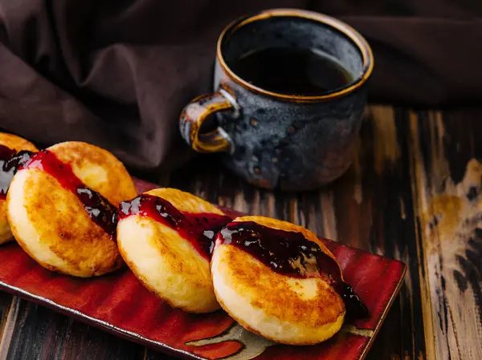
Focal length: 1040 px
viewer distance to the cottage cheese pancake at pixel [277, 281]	473 millimeters
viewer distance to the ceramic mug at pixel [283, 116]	545 millimeters
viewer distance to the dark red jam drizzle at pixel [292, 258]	485 millimeters
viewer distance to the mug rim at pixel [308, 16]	587 millimeters
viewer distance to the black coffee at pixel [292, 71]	590 millimeters
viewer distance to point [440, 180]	614 millimeters
